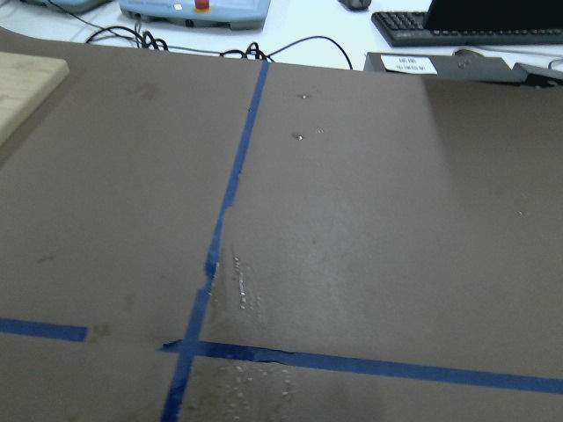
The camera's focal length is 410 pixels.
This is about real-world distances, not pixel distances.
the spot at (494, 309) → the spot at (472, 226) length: 8.3 cm
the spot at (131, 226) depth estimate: 34.4 cm
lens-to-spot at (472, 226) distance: 36.8 cm
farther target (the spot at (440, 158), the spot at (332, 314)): the spot at (440, 158)
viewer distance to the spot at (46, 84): 45.0 cm
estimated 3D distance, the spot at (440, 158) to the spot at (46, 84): 43.7 cm
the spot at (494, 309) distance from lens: 31.2 cm
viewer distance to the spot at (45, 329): 27.9 cm
